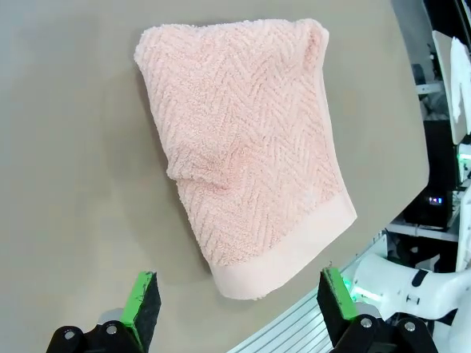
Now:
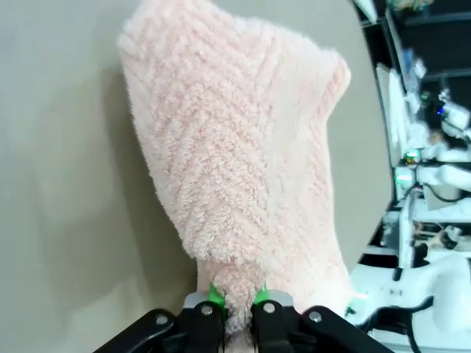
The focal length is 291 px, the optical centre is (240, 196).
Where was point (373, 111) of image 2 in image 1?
[395, 81]
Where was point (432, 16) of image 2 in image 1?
out of view
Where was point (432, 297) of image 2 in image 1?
[455, 311]
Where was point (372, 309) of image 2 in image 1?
[390, 312]
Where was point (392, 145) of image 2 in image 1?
[453, 119]
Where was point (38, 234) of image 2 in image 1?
out of view
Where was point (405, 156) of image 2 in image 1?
out of view
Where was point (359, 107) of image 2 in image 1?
[360, 78]
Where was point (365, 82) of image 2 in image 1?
[381, 47]
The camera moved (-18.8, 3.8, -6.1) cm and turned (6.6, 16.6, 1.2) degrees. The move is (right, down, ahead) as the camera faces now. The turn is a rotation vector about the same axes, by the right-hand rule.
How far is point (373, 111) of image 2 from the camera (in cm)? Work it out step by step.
Same point in image 1: (395, 81)
Lens distortion: too large to triangulate
Depth by eye ~ 68.0 cm
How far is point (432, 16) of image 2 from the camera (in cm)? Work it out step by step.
Same point in image 1: out of view, so can't triangulate
Depth by eye ~ 289.8 cm
